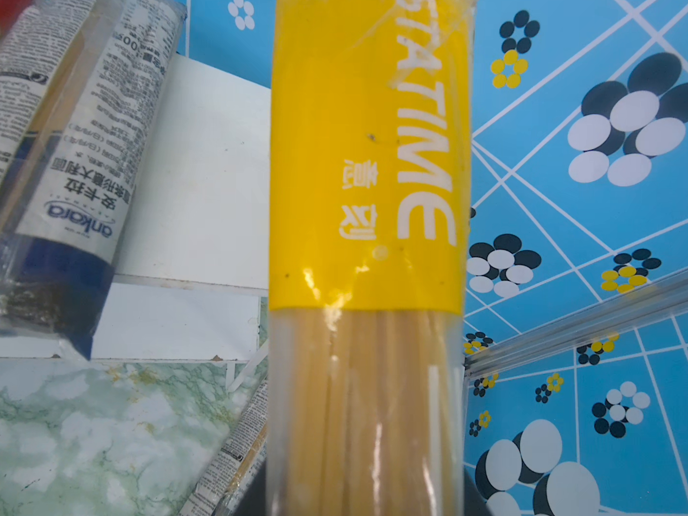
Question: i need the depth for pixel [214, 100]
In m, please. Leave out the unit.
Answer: 0.272

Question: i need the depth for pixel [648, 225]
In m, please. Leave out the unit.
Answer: 0.409

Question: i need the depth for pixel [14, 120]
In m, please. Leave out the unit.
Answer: 0.161

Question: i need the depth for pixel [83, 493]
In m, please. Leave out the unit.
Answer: 0.377

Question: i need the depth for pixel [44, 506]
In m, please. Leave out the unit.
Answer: 0.362

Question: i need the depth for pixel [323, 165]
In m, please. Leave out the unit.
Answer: 0.073

